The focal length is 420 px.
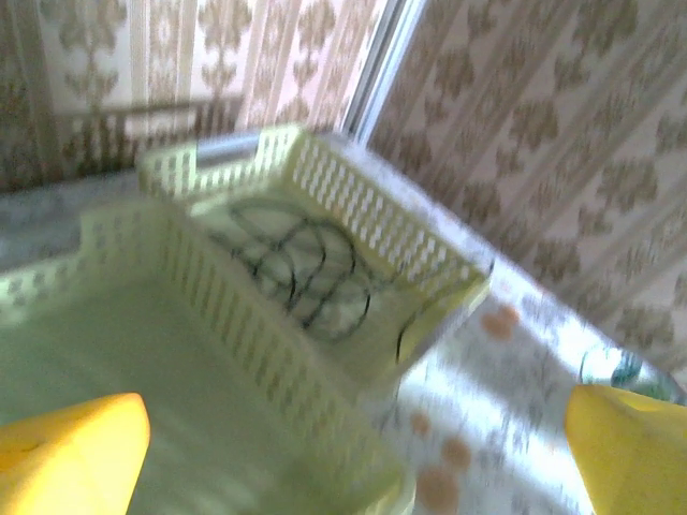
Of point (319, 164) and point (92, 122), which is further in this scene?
point (319, 164)

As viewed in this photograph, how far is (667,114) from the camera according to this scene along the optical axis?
0.468 metres

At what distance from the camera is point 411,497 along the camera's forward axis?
9.30 inches

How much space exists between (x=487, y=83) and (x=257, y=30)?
32.0 cm

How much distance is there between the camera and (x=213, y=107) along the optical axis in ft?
1.692

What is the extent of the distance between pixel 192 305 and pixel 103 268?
0.248ft

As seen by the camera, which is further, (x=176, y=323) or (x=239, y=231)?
(x=239, y=231)

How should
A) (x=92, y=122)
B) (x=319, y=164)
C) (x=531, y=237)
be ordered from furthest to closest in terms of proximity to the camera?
(x=531, y=237) → (x=319, y=164) → (x=92, y=122)

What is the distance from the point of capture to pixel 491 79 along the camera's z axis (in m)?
0.582

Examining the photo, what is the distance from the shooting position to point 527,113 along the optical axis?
564mm

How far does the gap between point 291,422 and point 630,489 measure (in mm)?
270

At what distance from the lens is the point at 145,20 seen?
393mm

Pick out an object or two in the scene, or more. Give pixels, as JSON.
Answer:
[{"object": "black cables", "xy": [306, 269]}]

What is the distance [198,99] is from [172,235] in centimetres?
23.0

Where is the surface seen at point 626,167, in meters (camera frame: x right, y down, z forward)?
(0.344, -0.111, 0.511)

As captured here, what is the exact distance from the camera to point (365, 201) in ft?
1.551

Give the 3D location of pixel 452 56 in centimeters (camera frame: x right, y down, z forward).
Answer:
(15.4, -29.5, 60.6)

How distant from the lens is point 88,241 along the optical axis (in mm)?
313
